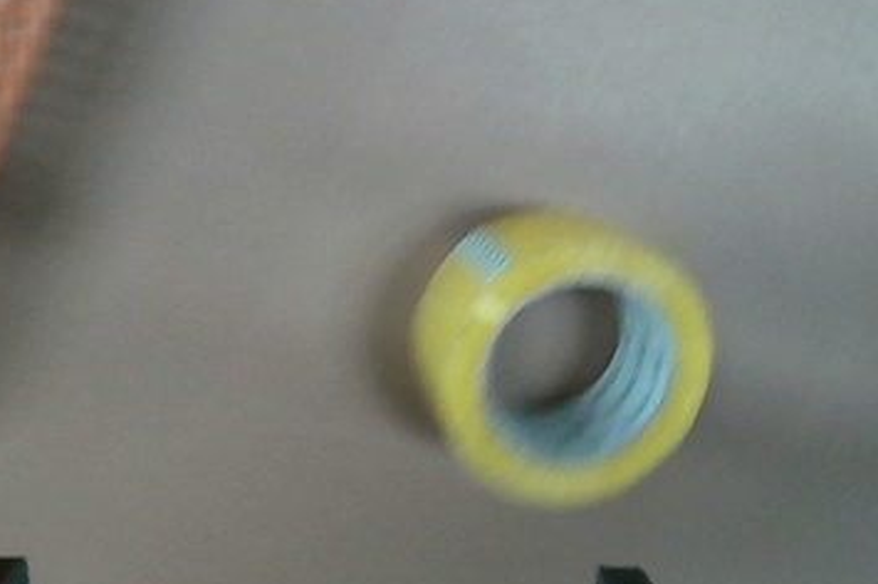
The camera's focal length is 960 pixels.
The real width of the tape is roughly 0.116 meters.
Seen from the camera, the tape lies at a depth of 0.383 meters.
